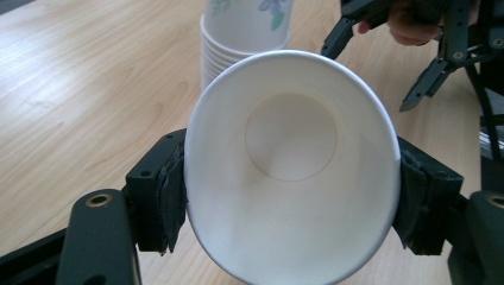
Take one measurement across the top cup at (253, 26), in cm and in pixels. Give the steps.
True size ≈ 6.2 cm
Edge pixels: (205, 26), (288, 26)
Apparent size = 288 - 205 = 83 px
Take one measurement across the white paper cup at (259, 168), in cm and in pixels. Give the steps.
True size ≈ 6.8 cm
Edge pixels: (184, 168), (398, 168)
Apparent size = 398 - 184 = 214 px
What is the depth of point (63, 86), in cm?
27.4
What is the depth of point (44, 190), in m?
0.213
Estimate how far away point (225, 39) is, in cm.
18.8
